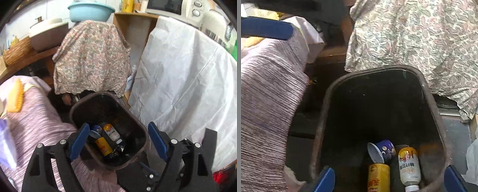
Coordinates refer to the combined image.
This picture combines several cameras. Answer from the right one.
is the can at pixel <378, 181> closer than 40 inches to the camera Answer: yep
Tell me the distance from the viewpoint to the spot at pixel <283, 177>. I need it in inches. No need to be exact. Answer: Around 8 inches.
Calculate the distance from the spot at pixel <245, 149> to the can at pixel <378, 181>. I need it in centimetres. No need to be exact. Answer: It's about 36 centimetres.
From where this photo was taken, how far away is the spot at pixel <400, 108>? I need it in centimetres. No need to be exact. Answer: The camera is 44 centimetres from the spot at pixel <400, 108>.
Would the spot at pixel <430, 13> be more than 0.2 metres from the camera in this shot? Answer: yep
